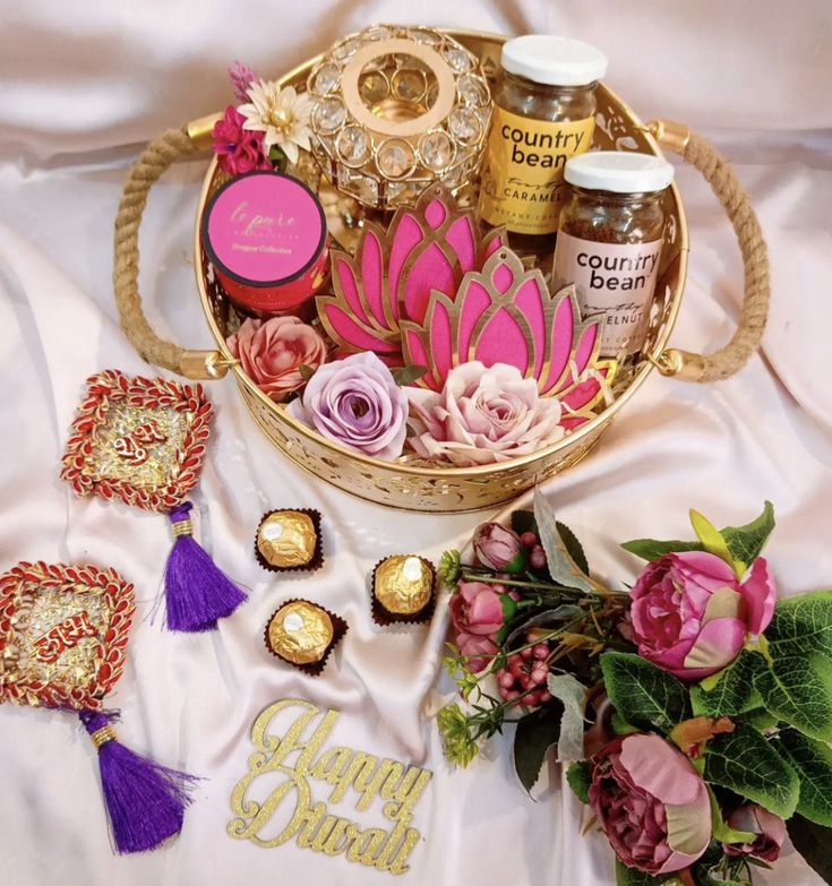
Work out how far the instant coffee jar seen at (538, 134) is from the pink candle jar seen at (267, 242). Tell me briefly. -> Roughly 16.8 cm in a straight line.
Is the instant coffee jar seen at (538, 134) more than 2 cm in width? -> yes
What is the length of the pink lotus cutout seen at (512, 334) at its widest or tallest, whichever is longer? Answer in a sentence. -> I'd guess 12.2 cm.
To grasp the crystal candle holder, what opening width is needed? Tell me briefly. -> Just about 11.0 cm.
